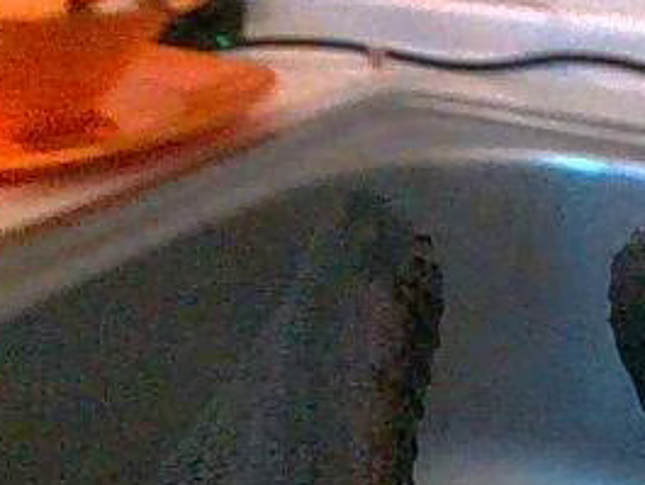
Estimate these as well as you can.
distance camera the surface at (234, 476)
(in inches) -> Roughly 2.6 inches.
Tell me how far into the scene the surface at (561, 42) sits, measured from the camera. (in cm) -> Roughly 47.9 centimetres.
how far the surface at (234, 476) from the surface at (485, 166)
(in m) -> Roughly 0.351 metres.
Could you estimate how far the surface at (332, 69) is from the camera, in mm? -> Roughly 512 millimetres.
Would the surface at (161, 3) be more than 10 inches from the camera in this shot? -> Yes.
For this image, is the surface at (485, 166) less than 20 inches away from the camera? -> Yes.
